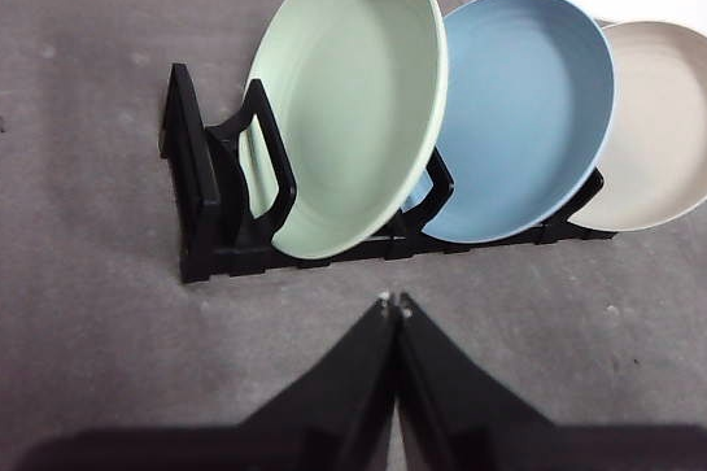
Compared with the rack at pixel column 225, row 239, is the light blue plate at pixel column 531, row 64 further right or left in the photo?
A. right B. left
A.
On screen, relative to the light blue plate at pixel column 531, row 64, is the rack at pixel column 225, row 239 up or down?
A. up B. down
B.
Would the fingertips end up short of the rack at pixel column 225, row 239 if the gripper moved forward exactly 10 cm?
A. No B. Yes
B.
